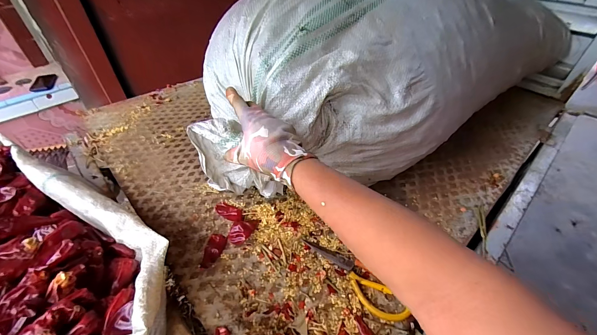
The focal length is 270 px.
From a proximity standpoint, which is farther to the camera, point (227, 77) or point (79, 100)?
point (79, 100)

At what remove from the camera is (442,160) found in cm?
62.9

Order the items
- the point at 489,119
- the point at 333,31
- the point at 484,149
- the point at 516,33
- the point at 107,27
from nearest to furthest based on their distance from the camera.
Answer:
the point at 333,31 < the point at 516,33 < the point at 484,149 < the point at 489,119 < the point at 107,27

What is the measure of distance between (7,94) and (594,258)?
7.400ft

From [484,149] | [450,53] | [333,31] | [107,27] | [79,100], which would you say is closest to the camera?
[333,31]

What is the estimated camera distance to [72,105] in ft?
3.728

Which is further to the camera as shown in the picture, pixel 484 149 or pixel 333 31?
pixel 484 149

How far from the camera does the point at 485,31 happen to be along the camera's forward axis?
0.485 metres

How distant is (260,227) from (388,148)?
263 millimetres

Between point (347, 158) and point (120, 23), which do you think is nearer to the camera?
point (347, 158)

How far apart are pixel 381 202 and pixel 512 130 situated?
64.9 centimetres

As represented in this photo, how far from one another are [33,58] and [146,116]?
842 mm

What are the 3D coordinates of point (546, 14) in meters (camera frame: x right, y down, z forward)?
(0.593, -0.366, 0.645)

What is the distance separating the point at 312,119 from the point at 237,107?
107mm

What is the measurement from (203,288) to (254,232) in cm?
11.9

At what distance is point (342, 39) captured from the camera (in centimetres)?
40.5

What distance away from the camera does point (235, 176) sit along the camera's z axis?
1.516ft

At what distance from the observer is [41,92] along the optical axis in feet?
3.406

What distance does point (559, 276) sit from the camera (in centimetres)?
90.8

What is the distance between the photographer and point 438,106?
425 millimetres

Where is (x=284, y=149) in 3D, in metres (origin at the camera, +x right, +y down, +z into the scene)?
(-0.016, -0.021, 0.316)

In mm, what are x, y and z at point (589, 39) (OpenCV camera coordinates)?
(714, -313, 659)

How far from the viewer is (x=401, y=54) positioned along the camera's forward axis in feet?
1.321
